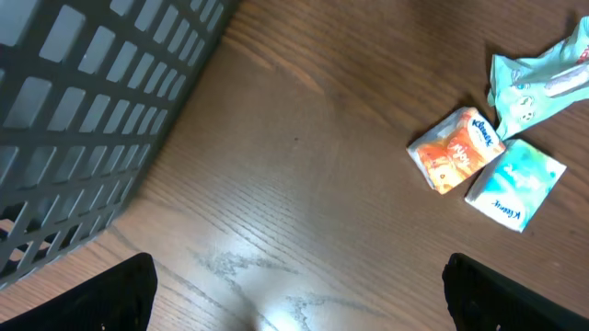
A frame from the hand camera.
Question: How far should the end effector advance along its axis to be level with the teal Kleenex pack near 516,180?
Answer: 16.8 cm.

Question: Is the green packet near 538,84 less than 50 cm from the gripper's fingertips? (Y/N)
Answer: Y.

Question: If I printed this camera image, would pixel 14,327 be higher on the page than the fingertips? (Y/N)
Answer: N.

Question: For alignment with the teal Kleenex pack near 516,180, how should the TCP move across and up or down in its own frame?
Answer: 20.3 cm right, then 5.9 cm down.

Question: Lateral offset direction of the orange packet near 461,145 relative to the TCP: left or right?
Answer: Right.

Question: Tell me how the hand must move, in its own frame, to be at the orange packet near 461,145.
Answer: 15.1 cm right, then 3.0 cm down, then 18.2 cm forward.

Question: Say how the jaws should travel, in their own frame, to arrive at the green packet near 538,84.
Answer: 21.5 cm right, then 2.3 cm up, then 19.7 cm forward.

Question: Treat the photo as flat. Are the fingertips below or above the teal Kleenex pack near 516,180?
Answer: Below.

